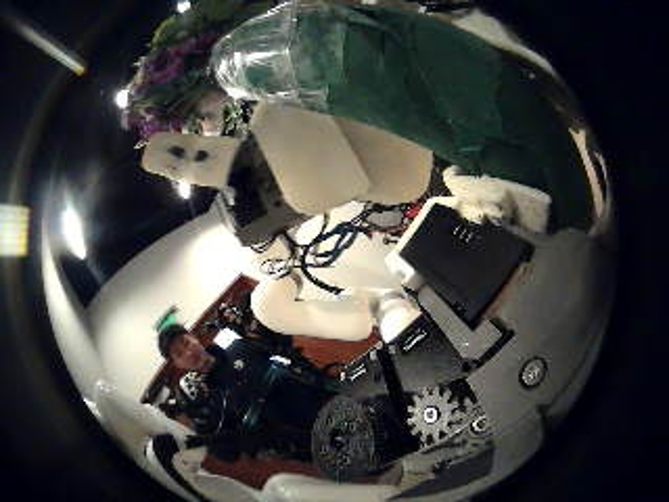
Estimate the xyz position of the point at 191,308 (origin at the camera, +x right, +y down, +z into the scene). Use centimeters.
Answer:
(-148.1, 65.8, 128.5)

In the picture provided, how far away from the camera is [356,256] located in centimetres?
224.6

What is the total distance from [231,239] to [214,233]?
35.1 cm

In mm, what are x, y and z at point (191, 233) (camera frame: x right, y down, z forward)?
(-2149, -217, 1971)

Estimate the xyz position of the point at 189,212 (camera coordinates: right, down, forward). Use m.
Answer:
(-2.583, -0.643, 2.279)

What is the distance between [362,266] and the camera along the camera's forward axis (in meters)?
2.15

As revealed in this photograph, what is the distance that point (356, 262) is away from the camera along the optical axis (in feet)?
7.16

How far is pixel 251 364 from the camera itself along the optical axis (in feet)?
1.95

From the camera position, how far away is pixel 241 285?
165.7 centimetres

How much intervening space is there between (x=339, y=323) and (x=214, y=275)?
6.248 feet

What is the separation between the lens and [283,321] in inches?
13.48

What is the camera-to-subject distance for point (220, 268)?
1.70 metres

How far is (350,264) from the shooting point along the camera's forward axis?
7.047 feet

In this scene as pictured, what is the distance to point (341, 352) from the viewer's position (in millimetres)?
1343
